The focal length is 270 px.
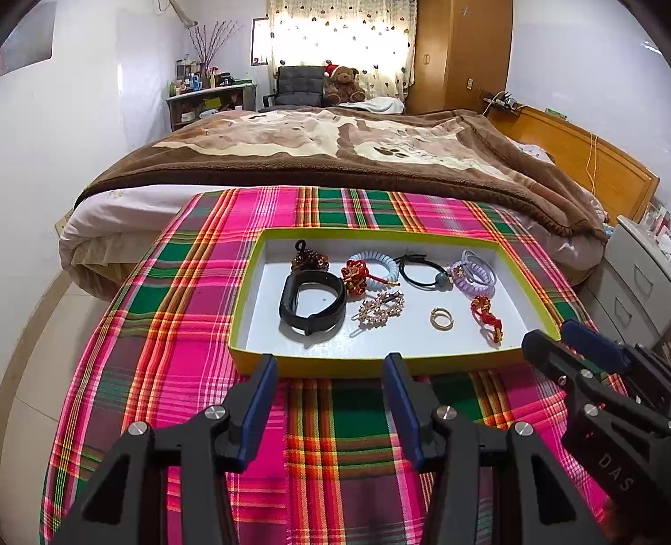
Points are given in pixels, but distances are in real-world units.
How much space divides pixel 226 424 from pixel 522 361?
0.776ft

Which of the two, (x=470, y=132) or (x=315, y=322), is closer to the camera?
(x=315, y=322)

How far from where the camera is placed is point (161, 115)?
1640mm

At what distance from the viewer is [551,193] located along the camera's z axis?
666mm

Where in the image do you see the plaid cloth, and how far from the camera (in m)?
(333, 450), 0.144 m

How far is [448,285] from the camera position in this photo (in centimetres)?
26.8

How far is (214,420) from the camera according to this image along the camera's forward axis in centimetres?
6.8

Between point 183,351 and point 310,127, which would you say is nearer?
point 183,351

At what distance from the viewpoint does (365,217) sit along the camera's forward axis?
36.8cm

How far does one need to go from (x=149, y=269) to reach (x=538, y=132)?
1951mm

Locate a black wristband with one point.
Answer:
[312, 307]

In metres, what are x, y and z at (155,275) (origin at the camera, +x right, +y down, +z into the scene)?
(-0.196, 0.000, 0.251)

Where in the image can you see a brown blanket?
(333, 154)

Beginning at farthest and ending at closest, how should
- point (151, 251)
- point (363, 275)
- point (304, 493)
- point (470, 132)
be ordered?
1. point (470, 132)
2. point (151, 251)
3. point (363, 275)
4. point (304, 493)

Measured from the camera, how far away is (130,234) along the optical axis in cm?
48.5

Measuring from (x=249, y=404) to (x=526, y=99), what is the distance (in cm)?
218.8

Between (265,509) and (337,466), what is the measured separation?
0.175ft

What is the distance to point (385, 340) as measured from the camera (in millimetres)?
212

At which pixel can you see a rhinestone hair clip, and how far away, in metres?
(380, 309), 0.233 metres

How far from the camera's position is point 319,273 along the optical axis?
0.817 feet

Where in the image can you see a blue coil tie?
(371,262)

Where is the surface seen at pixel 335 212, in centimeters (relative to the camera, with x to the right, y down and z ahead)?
(0.0, -8.3, 37.1)

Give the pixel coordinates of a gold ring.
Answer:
[442, 318]
